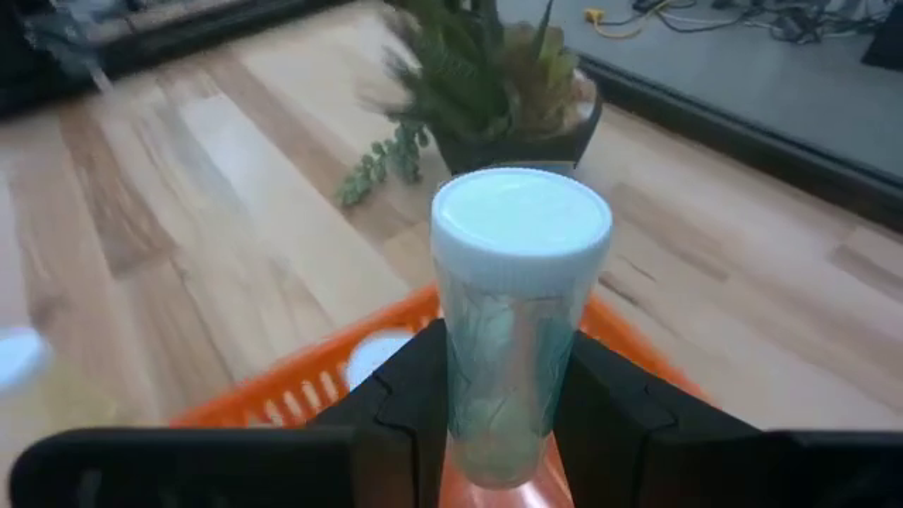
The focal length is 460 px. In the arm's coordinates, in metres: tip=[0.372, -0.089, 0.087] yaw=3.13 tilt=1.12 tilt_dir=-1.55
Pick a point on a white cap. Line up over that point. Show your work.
White cap: pixel (521, 213)
Where the gripper would land: (496, 333)
Offset right in the image: about 0.003 m
Offset up in the image: about -0.004 m
Image right, in the arm's axes = (cos(yaw), sin(yaw)) = (cos(3.13), sin(3.13)) = (-1.000, 0.012)
Image up, in the arm's axes = (-sin(yaw), cos(yaw)) = (-0.012, -1.000)
Move = offset right * image right + offset up * image up = 0.003 * (-1.000, 0.012) + (-0.004) * (-0.012, -1.000) = (-0.003, 0.004) m
Goal = tip + move = (0.372, -0.089) + (-0.003, 0.004) = (0.369, -0.085) m
Distance to move = sqrt((-0.003)^2 + 0.004^2) = 0.005 m
Already lined up (within 0.02 m)? 0.005 < 0.02, so yes
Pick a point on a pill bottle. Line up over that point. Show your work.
Pill bottle: pixel (515, 325)
Where the gripper would land: (496, 333)
Offset right in the image: about 0.001 m
Offset up in the image: about -0.018 m
Image right, in the arm's axes = (cos(yaw), sin(yaw)) = (cos(3.13), sin(3.13)) = (-1.000, 0.012)
Image up, in the arm's axes = (-sin(yaw), cos(yaw)) = (-0.012, -1.000)
Move = offset right * image right + offset up * image up = 0.001 * (-1.000, 0.012) + (-0.018) * (-0.012, -1.000) = (-0.001, 0.018) m
Goal = tip + move = (0.372, -0.089) + (-0.001, 0.018) = (0.371, -0.071) m
Distance to move = sqrt((-0.001)^2 + 0.018^2) = 0.018 m
Already lined up (within 0.02 m)? 0.018 < 0.02, so yes
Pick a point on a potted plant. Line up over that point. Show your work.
Potted plant: pixel (493, 85)
Where the gripper would land: (496, 333)
Offset right in the image: about 0.008 m
Offset up in the image: about 0.151 m
Image right, in the arm's axes = (cos(yaw), sin(yaw)) = (cos(3.13), sin(3.13)) = (-1.000, 0.012)
Image up, in the arm's axes = (-sin(yaw), cos(yaw)) = (-0.012, -1.000)
Move = offset right * image right + offset up * image up = 0.008 * (-1.000, 0.012) + 0.151 * (-0.012, -1.000) = (-0.010, -0.151) m
Goal = tip + move = (0.372, -0.089) + (-0.010, -0.151) = (0.362, -0.240) m
Distance to move = sqrt((-0.010)^2 + (-0.151)^2) = 0.151 m
Already lined up (within 0.02 m)? 0.151 >= 0.02, so no
